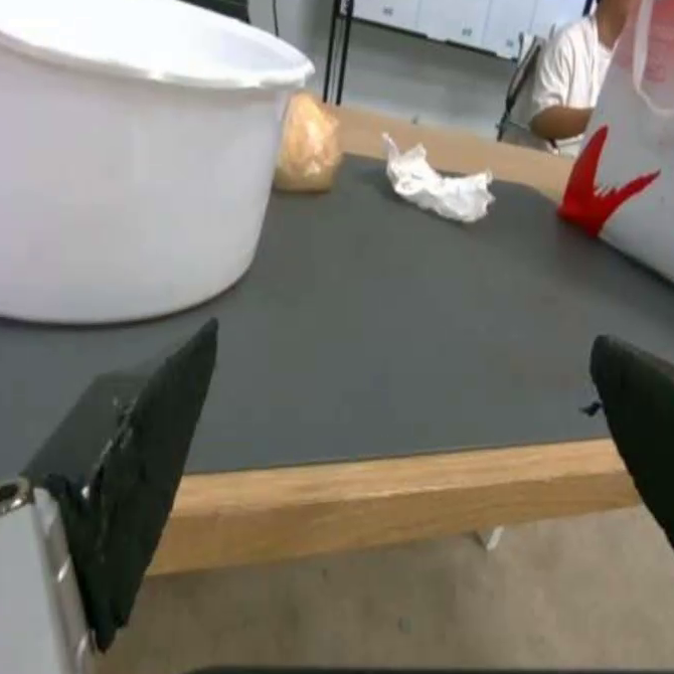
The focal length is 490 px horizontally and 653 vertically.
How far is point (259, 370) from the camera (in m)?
0.224
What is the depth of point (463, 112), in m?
3.228
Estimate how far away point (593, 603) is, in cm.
117.5
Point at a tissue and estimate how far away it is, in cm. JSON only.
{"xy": [461, 199], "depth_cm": 44.5}
